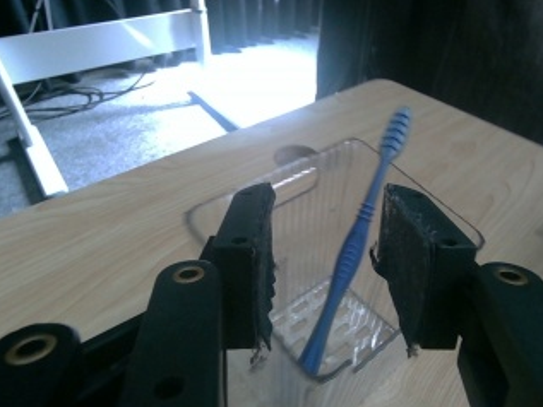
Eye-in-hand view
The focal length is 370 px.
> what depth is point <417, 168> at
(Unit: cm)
39 cm
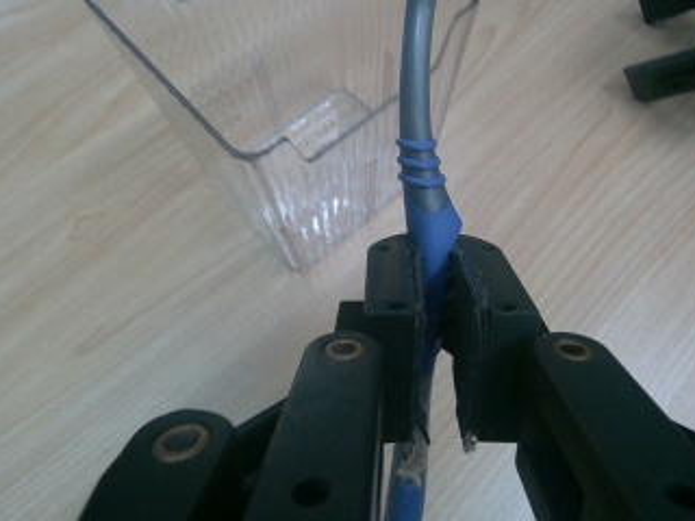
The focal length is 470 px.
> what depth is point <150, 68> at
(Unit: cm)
16 cm
